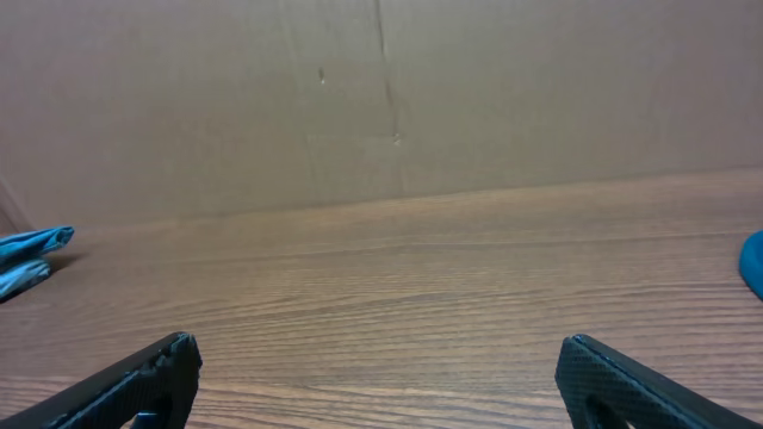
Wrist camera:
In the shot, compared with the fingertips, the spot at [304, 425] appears lower.
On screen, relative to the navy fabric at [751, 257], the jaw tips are lower.
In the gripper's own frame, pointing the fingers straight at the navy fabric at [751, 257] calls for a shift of 33.8 cm right and 11.1 cm down.
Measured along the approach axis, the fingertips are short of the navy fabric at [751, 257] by 23.1 cm.
